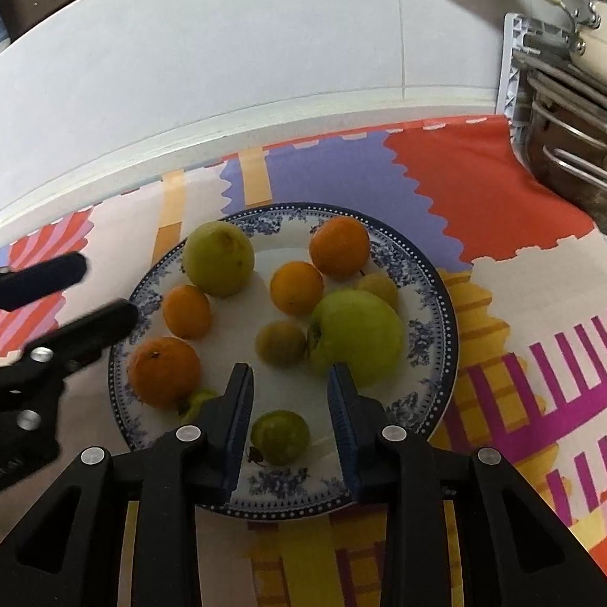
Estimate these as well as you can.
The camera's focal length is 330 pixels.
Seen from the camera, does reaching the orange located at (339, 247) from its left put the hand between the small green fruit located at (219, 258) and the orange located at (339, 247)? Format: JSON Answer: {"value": "yes"}
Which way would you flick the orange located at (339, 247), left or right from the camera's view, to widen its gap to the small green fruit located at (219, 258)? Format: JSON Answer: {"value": "right"}
